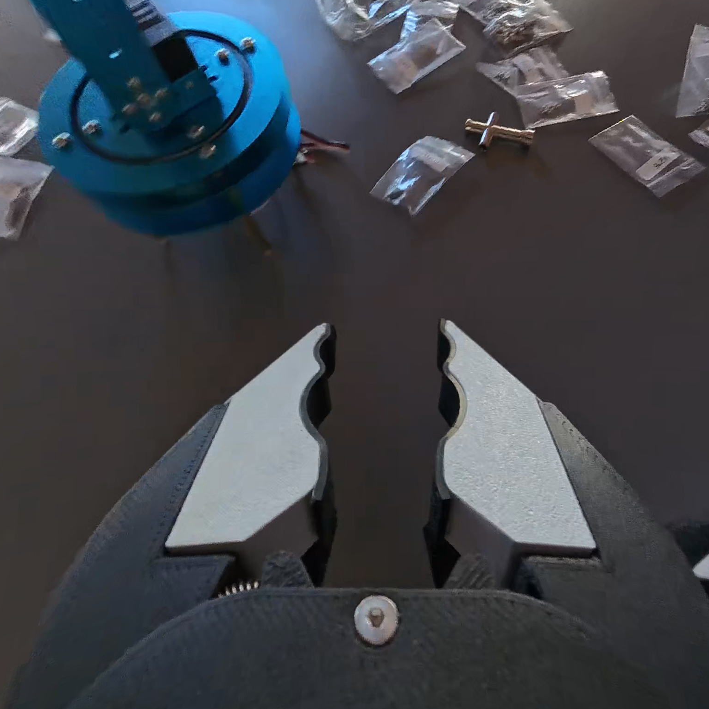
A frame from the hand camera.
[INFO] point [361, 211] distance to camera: 245 mm
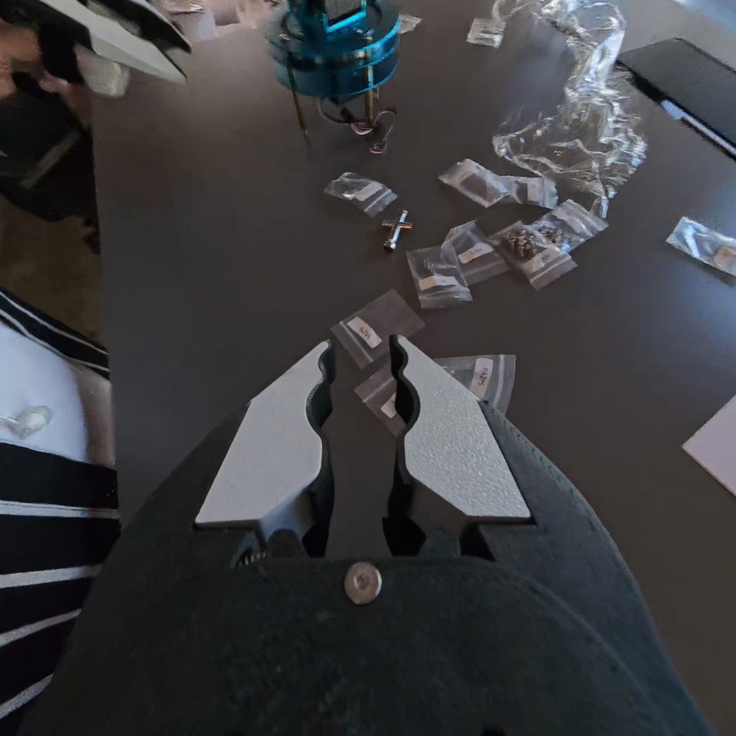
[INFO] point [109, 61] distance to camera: 257 mm
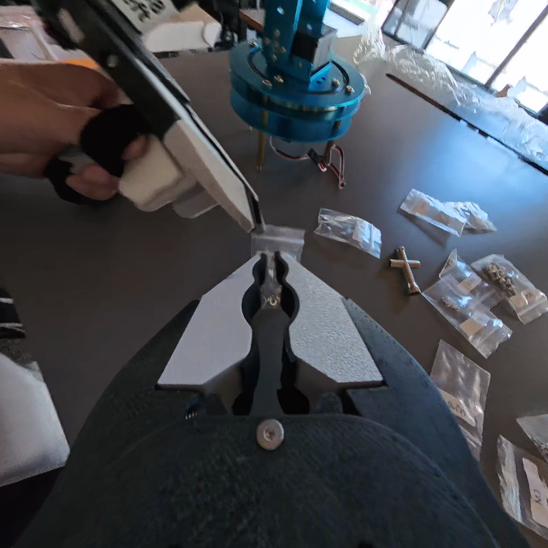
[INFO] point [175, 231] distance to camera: 190 mm
